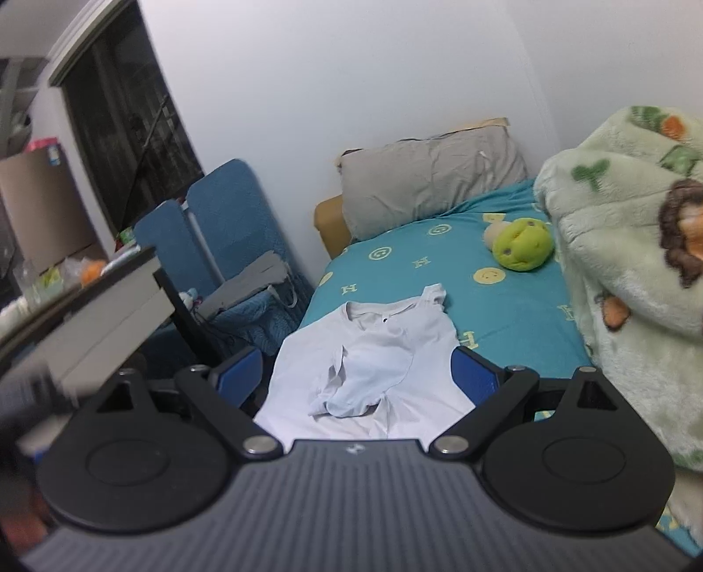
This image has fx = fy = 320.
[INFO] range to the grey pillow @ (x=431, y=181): 109.0 centimetres.
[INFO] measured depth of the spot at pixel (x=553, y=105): 105.9 centimetres.
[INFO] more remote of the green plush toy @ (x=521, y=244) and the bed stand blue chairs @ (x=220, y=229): The bed stand blue chairs.
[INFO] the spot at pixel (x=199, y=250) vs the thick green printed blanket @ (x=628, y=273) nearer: The thick green printed blanket @ (x=628, y=273).
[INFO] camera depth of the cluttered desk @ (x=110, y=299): 62.4 centimetres.
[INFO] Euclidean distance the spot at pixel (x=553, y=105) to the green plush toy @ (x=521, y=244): 91.7 centimetres.
